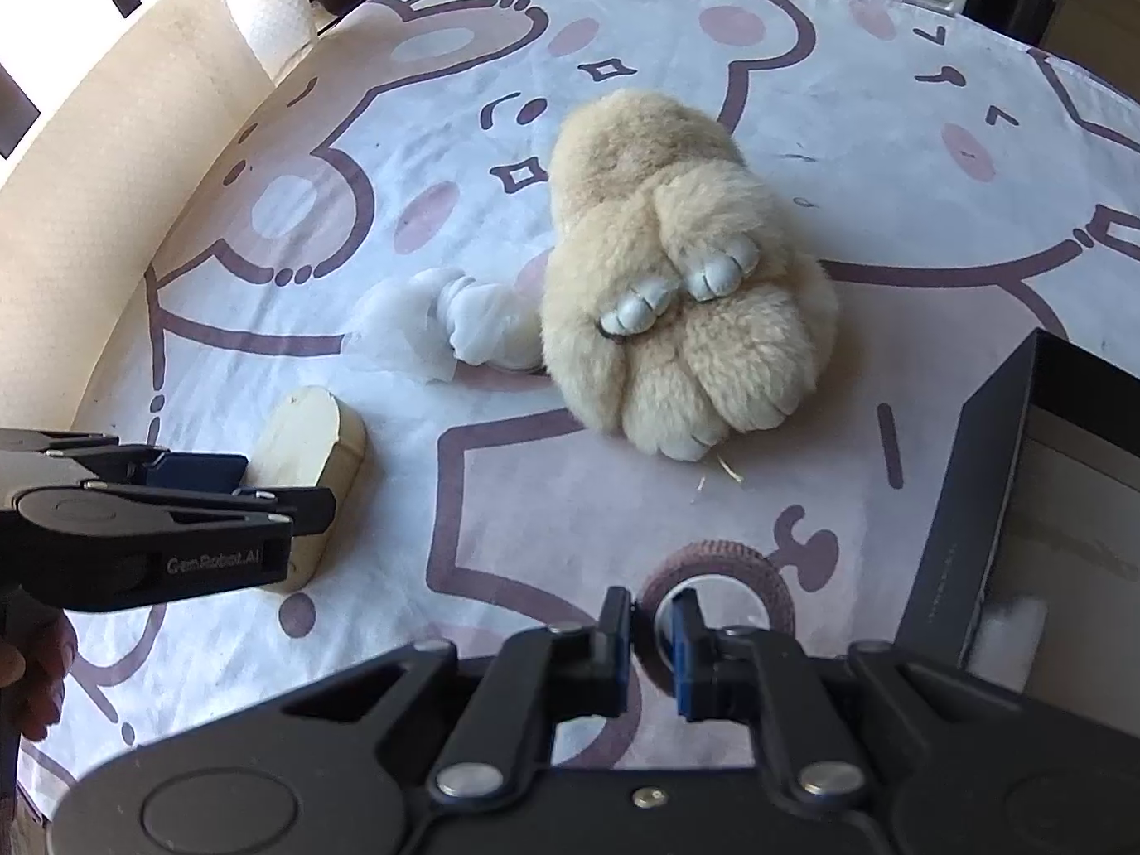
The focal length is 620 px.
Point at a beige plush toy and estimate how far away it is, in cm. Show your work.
Position in the image: (686, 322)
Edge pixels: (544, 353), (777, 202)
Apparent size = √((777 − 544)² + (353 − 202)²) = 278 px
Actual size ≈ 9.9 cm
Distance = focal length × actual size ÷ apparent size = 620 × 9.9 ÷ 278 = 22.1 cm
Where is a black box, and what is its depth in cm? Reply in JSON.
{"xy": [1068, 449], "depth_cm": 22.4}
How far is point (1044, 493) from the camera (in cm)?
22.4
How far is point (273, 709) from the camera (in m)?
0.061
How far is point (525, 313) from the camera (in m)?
0.229
